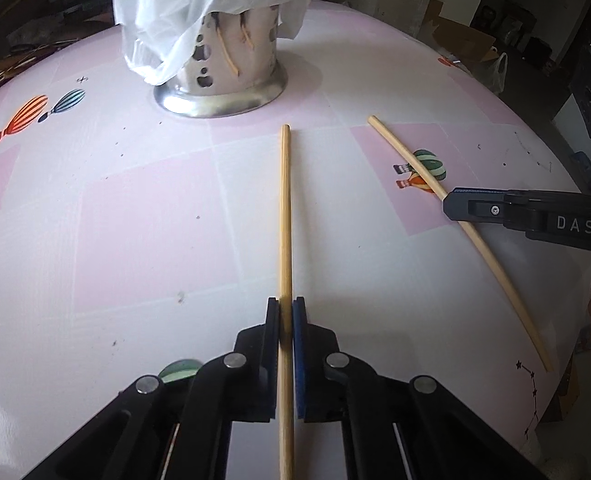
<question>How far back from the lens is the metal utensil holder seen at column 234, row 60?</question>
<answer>16.5 centimeters</answer>
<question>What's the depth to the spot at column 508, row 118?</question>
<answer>26.6 centimeters</answer>
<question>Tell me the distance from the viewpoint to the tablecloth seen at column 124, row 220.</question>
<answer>14.7 centimeters</answer>
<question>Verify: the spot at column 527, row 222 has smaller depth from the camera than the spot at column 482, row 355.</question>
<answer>Yes</answer>
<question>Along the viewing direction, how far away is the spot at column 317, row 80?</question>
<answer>22.8 centimeters</answer>
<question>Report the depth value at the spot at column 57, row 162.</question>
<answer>16.2 centimeters</answer>
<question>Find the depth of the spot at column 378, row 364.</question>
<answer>12.8 centimeters</answer>
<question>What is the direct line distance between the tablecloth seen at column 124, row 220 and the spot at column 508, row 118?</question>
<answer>43.1 centimeters</answer>
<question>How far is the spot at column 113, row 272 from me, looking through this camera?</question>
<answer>13.2 centimeters</answer>
